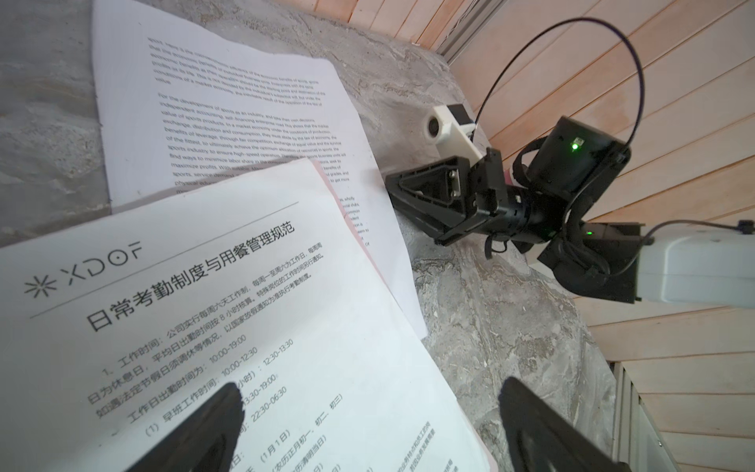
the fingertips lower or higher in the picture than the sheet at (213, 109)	lower
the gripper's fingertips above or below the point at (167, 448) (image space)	above
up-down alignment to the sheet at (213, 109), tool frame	up by 8.3 centimetres
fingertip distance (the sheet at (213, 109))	23.0 centimetres
